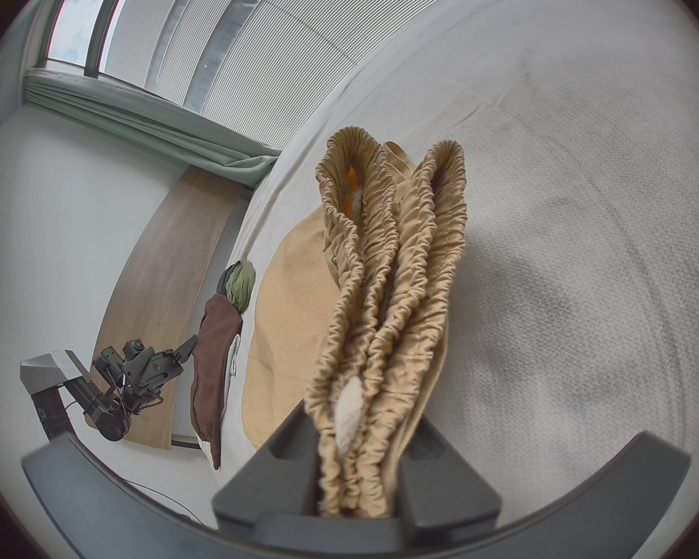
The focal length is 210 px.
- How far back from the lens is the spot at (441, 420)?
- 8.5 centimeters.
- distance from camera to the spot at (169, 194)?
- 89.0 centimeters.
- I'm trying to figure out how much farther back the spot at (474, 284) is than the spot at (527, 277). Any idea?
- 2.1 centimeters.
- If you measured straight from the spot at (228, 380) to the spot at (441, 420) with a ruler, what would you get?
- 44.6 centimeters.
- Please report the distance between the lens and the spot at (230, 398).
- 35.8 centimeters.
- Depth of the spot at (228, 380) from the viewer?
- 38.1 centimeters.
